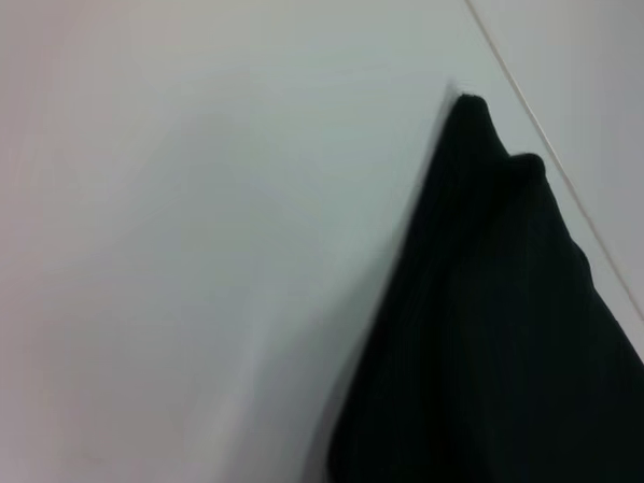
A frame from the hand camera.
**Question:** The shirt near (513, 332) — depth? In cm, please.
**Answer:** 27cm.

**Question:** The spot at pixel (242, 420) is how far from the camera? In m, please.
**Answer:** 0.18m.

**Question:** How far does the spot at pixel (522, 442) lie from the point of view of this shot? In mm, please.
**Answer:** 267mm.

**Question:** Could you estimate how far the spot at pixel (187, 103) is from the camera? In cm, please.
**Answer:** 18cm.

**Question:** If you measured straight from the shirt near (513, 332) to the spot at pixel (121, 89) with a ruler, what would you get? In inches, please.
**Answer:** 7in.

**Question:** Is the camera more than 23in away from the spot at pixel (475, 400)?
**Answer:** No.

